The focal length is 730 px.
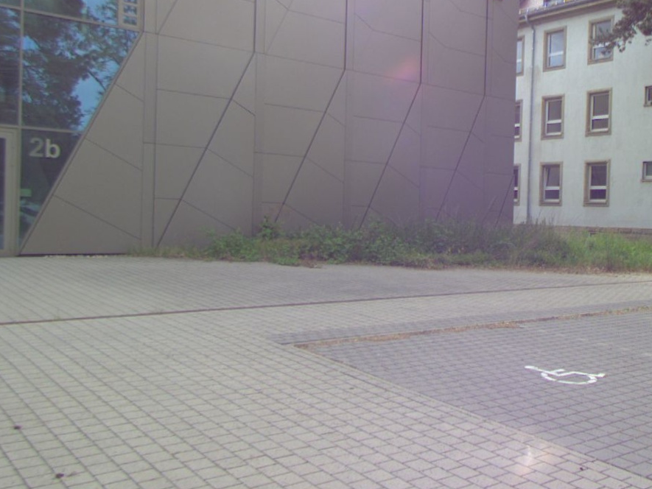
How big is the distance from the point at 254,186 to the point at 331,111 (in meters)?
3.03

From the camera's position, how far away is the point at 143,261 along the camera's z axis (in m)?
15.8

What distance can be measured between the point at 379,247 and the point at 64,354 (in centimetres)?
1093

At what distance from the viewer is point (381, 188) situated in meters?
21.0

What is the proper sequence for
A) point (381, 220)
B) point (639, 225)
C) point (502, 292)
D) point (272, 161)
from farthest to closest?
point (639, 225) → point (381, 220) → point (272, 161) → point (502, 292)

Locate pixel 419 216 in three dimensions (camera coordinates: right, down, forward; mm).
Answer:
(2828, -800, 21744)

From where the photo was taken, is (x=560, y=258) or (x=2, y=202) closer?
(x=2, y=202)

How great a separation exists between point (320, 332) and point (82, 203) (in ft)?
31.6

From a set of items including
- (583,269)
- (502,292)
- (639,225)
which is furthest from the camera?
(639,225)

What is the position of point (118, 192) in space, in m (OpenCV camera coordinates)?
(-4.52, -1.12, 17.04)

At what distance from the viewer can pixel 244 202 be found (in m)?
18.7

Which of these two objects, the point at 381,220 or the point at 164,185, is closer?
the point at 164,185

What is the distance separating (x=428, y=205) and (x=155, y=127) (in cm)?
847

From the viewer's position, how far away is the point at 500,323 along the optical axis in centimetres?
965

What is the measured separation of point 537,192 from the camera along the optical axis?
38.1 meters

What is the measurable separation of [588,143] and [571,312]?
2693 cm

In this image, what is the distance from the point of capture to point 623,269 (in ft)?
59.2

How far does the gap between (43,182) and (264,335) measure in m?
9.60

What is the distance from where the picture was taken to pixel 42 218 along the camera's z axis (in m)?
16.3

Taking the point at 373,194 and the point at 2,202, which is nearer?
the point at 2,202

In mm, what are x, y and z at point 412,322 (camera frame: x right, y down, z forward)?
(1140, 970, 9490)

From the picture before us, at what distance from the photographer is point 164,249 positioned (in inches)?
680

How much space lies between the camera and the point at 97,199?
16.8m
